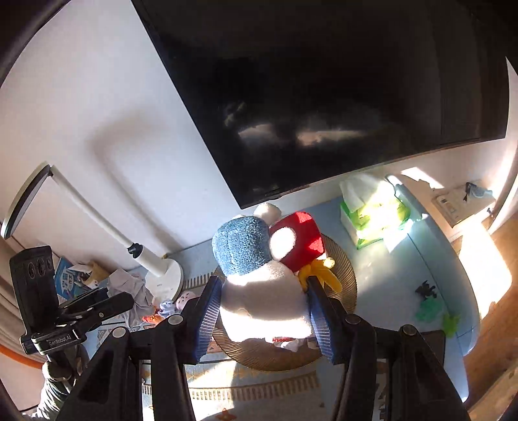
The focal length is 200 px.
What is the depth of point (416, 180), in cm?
45.8
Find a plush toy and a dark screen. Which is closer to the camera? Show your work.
Plush toy: pixel (259, 291), depth ≈ 10.6 cm
Dark screen: pixel (324, 97), depth ≈ 20.9 cm
Comparison: 10.6 < 20.9
Answer: plush toy
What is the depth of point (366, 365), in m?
0.047
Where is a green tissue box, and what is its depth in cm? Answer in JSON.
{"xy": [372, 217], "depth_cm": 34.6}
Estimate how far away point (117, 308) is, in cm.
14.6
